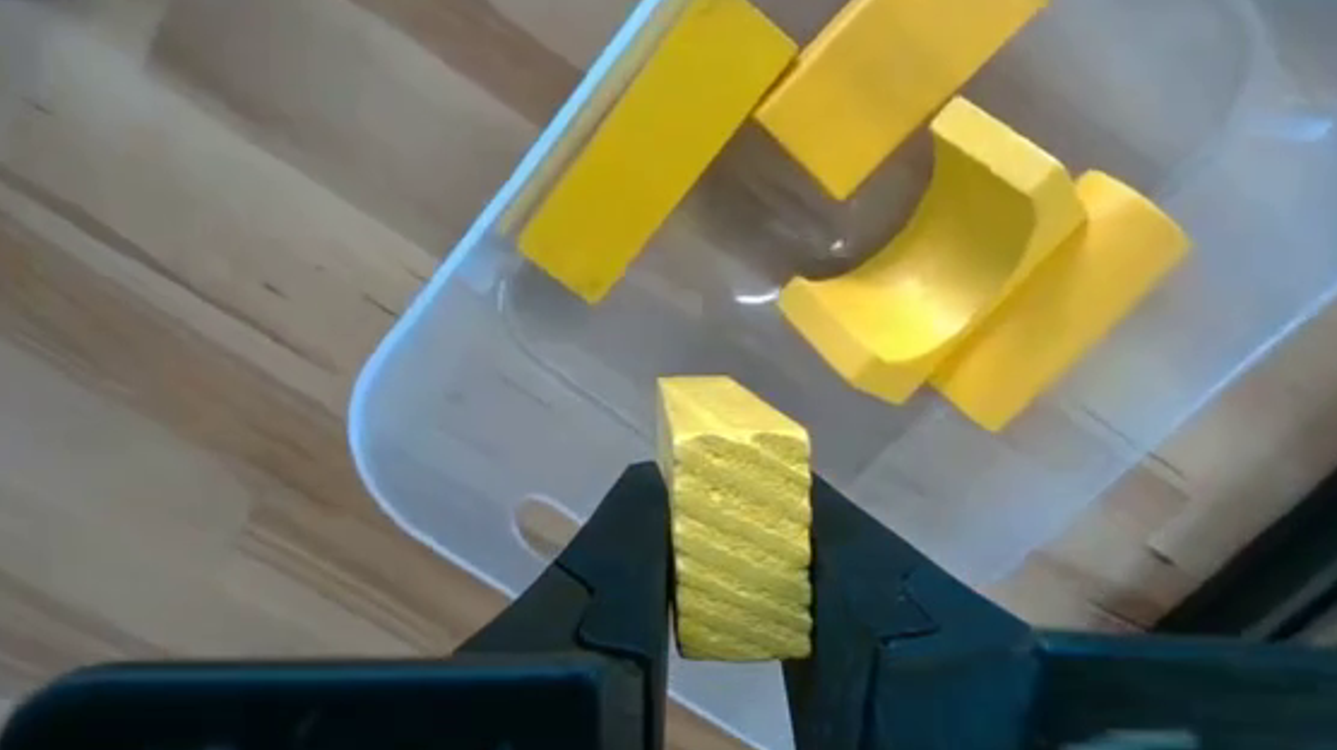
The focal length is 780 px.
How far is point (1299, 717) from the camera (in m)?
0.035
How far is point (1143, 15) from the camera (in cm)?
18.2
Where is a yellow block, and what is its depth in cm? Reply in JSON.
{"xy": [737, 520], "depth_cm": 8.2}
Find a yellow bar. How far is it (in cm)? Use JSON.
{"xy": [660, 135], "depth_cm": 17.3}
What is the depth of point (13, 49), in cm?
19.3
